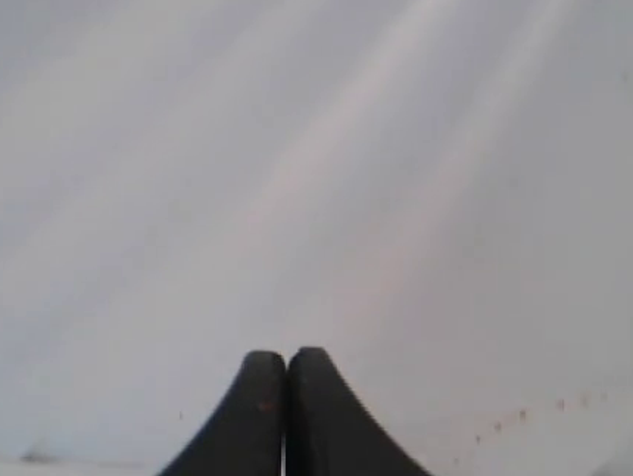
**Question:** how far is the spot at pixel (x=436, y=142) from the spot at pixel (x=177, y=392) in real life
**Answer:** roughly 352mm

**Question:** From this vantage point, how far off is the spot at pixel (x=421, y=25)?
**Answer:** roughly 648mm

**Question:** Depth to the spot at pixel (x=177, y=392), please.
**Answer:** roughly 722mm

**Question:** Please report the distance between the lens and the spot at pixel (x=457, y=186).
**Answer:** roughly 684mm

**Question:** Depth estimate for the spot at pixel (x=436, y=142), please.
**Answer:** roughly 671mm

**Question:** 1000mm: is the spot at pixel (x=324, y=266) farther than that from the camera?
**Answer:** no

**Question:** Please tell me the depth of the spot at pixel (x=296, y=205) as seen from the camera.
**Answer:** roughly 674mm

**Question:** Can you tell how far the spot at pixel (x=455, y=176) is from the camera?
**Answer:** roughly 681mm

